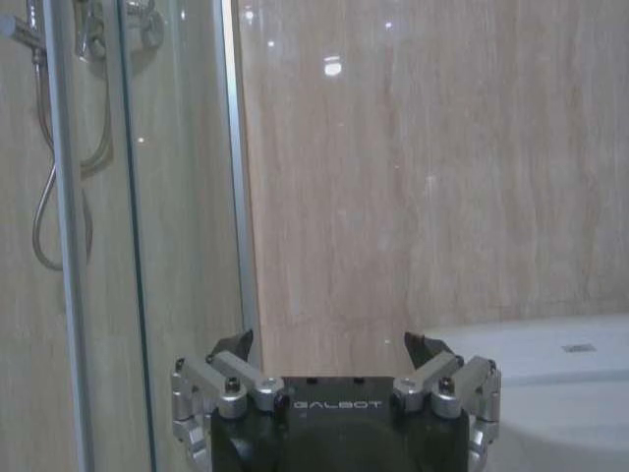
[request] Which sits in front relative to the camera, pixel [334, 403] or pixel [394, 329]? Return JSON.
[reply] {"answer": "pixel [334, 403]"}
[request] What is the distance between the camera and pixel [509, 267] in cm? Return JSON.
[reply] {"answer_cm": 71.4}
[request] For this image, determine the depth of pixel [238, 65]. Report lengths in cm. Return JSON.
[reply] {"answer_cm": 71.8}
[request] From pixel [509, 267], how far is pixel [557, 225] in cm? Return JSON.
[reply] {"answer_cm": 12.4}
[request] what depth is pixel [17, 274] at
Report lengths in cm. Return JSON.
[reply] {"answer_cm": 79.0}
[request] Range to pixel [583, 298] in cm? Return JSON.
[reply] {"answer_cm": 68.8}
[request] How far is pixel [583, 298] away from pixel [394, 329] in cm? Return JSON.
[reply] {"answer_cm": 41.9}
